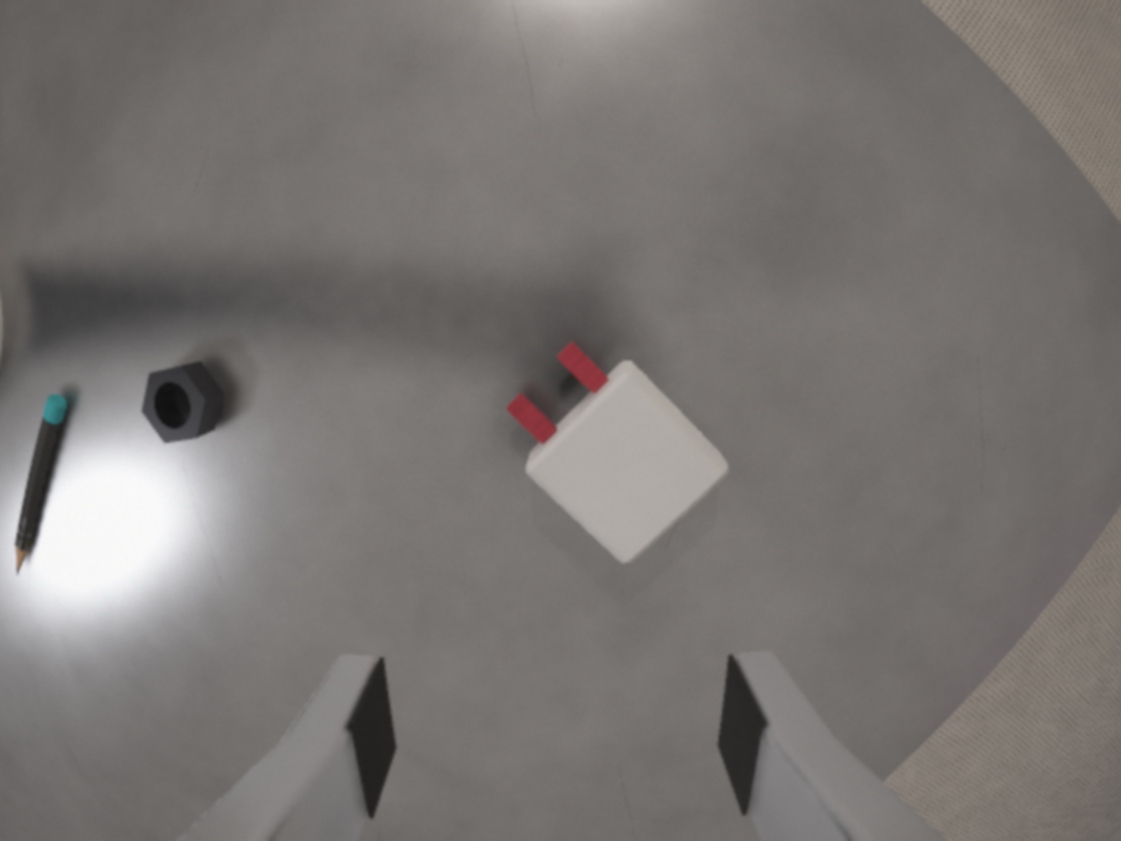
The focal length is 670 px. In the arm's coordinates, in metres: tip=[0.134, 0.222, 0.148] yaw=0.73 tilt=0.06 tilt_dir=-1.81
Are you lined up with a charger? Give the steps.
Charger: pixel (620, 456)
Spot straight below the gripper: (569, 516)
Gap right in the picture: about 0.015 m
Gap up in the picture: about 0.027 m
Picture right, in the arm's axes = (cos(yaw), sin(yaw)) = (cos(0.73), sin(0.73)) = (0.745, 0.667)
Picture up, in the arm's axes = (-sin(yaw), cos(yaw)) = (-0.667, 0.745)
Move = gap right * picture right + gap up * picture up = 0.015 * (0.745, 0.667) + 0.027 * (-0.667, 0.745) = (-0.007, 0.030) m
New position = tip + move = (0.134, 0.222) + (-0.007, 0.030) = (0.127, 0.252) m
Length of the move = sqrt((-0.007)^2 + 0.030^2) = 0.031 m
Lined up (within 0.02 m)? 0.031 >= 0.02, so no
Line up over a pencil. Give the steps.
Pencil: pixel (37, 475)
Spot straight below the gripper: (569, 516)
Gap right in the picture: about -0.222 m
Gap up in the picture: about 0.010 m
Picture right, in the arm's axes = (cos(yaw), sin(yaw)) = (cos(0.73), sin(0.73)) = (0.745, 0.667)
Picture up, in the arm's axes = (-sin(yaw), cos(yaw)) = (-0.667, 0.745)
Move = gap right * picture right + gap up * picture up = -0.222 * (0.745, 0.667) + 0.010 * (-0.667, 0.745) = (-0.172, -0.141) m
New position = tip + move = (0.134, 0.222) + (-0.172, -0.141) = (-0.038, 0.081) m
Length of the move = sqrt((-0.172)^2 + (-0.141)^2) = 0.222 m
Already lined up (within 0.02 m)? 0.222 >= 0.02, so no
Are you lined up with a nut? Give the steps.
Nut: pixel (167, 409)
Spot straight below the gripper: (569, 516)
Gap right in the picture: about -0.145 m
Gap up in the picture: about 0.037 m
Picture right, in the arm's axes = (cos(yaw), sin(yaw)) = (cos(0.73), sin(0.73)) = (0.745, 0.667)
Picture up, in the arm's axes = (-sin(yaw), cos(yaw)) = (-0.667, 0.745)
Move = gap right * picture right + gap up * picture up = -0.145 * (0.745, 0.667) + 0.037 * (-0.667, 0.745) = (-0.133, -0.069) m
New position = tip + move = (0.134, 0.222) + (-0.133, -0.069) = (0.001, 0.153) m
Length of the move = sqrt((-0.133)^2 + (-0.069)^2) = 0.150 m
Lined up (within 0.02 m)? 0.150 >= 0.02, so no
